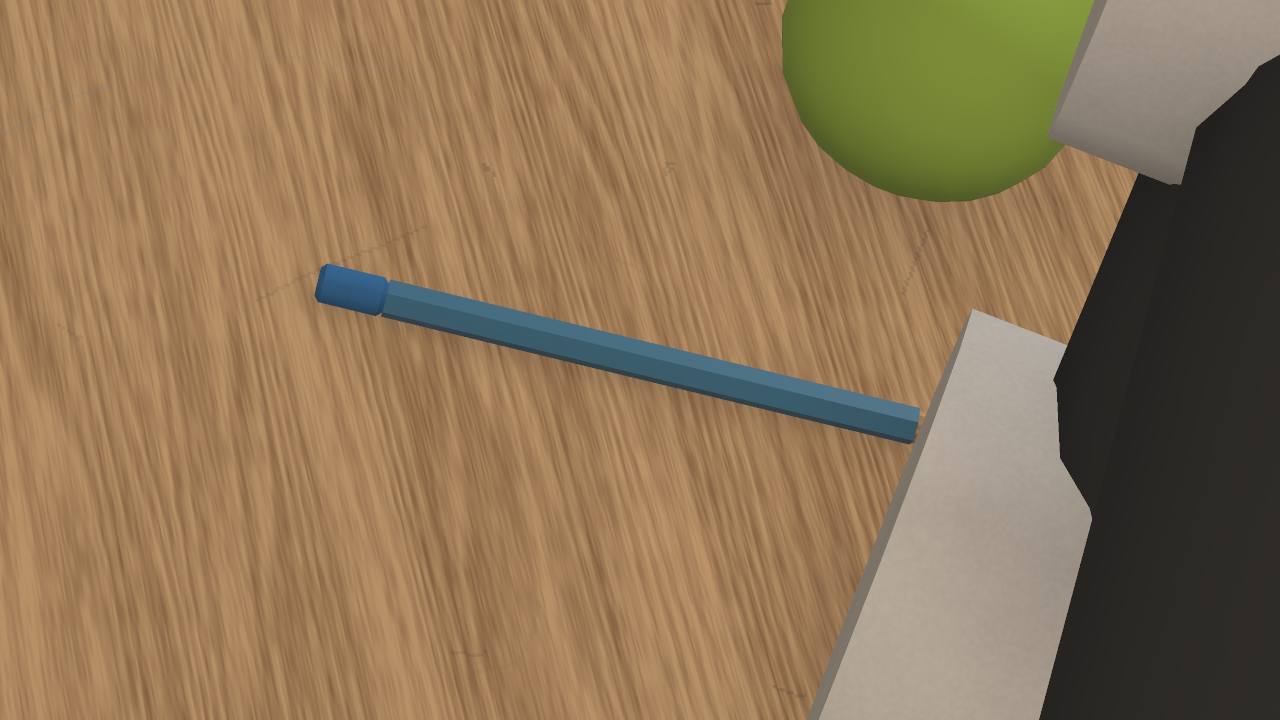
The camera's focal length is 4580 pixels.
* **distance to point (967,261) minus distance to point (1173,238):** 401 mm
* **the pencil at (617,354) depth from viewpoint:** 886 mm
* **farther from lens, point (1156,218) or point (491,305):** Point (491,305)
* **depth of point (783,389):** 888 mm
